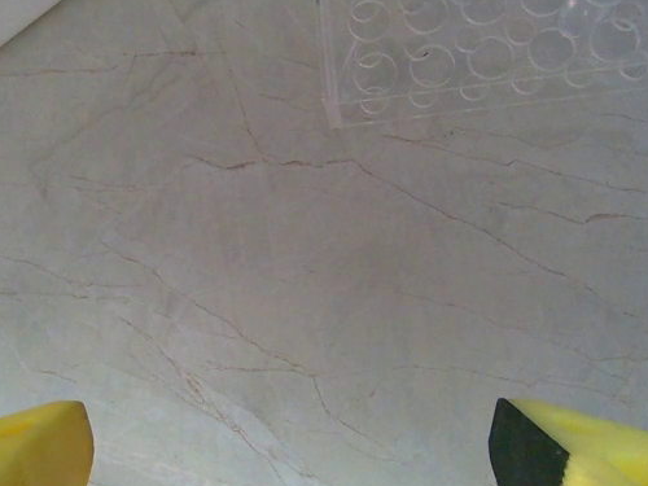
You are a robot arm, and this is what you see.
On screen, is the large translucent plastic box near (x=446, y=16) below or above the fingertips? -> above
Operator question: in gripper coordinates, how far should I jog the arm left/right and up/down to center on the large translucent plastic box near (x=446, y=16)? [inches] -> 2.2 right, 2.5 up
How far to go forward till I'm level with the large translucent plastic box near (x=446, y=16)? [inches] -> 4.9
